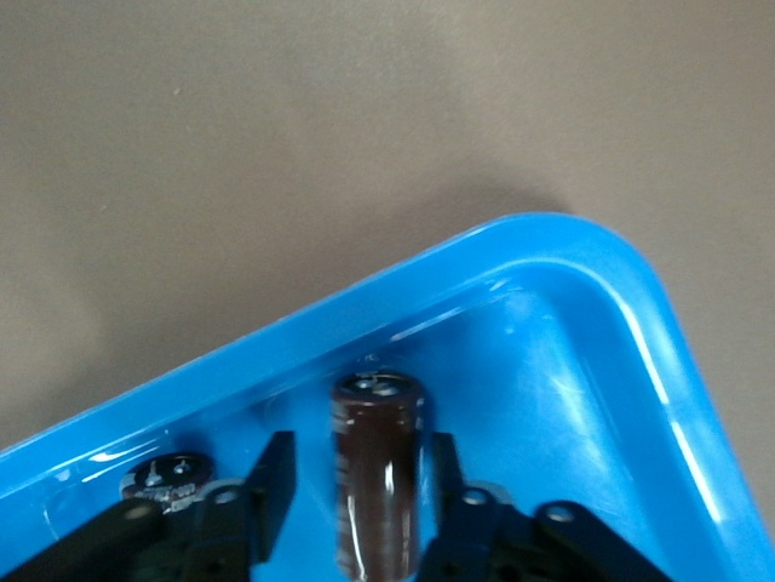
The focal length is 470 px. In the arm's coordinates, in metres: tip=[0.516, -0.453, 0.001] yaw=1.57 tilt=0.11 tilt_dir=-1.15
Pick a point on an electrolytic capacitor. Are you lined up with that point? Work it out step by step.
Electrolytic capacitor: at (378, 467)
Going straight down, the gripper lands at: (361, 473)
Gap right in the picture ≈ 0.010 m
Gap up in the picture ≈ 0.019 m
Picture right, in the arm's axes = (cos(yaw), sin(yaw)) = (cos(1.57), sin(1.57)) = (0.001, 1.000)
Picture up, in the arm's axes = (-sin(yaw), cos(yaw)) = (-1.000, 0.001)
Move = gap right × picture right + gap up × picture up = 0.010 × (0.001, 1.000) + 0.019 × (-1.000, 0.001) = (-0.019, 0.010) m
Goal = tip + move = (0.516, -0.453) + (-0.019, 0.010) = (0.497, -0.443) m
Length of the move = √((-0.019)² + 0.010²) = 0.021 m
Lined up (within 0.02 m)? 0.021 ≥ 0.02, so no
